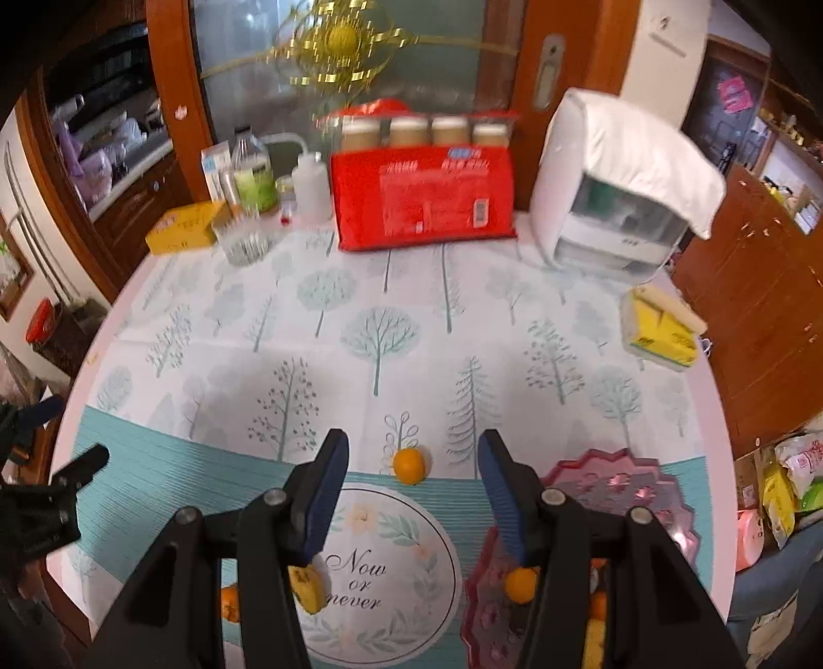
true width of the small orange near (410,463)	1.2 inches
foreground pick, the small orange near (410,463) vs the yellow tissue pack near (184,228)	the small orange
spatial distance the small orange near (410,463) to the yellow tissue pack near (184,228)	22.8 inches
